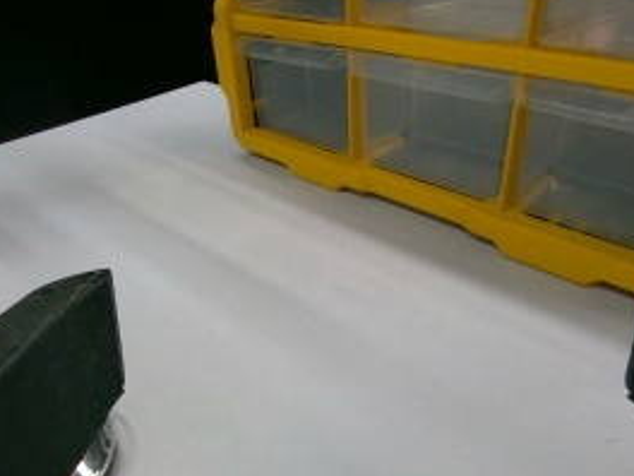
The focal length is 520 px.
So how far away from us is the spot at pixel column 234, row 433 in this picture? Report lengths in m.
0.220 meters

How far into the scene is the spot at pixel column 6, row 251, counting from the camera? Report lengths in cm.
36.4 centimeters

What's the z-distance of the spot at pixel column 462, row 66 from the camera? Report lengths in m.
0.293 meters

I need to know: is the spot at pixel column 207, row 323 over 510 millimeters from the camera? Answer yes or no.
no

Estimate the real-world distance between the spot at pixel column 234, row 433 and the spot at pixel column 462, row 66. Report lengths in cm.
22.6 centimeters

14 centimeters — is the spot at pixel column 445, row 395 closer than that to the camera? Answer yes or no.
no

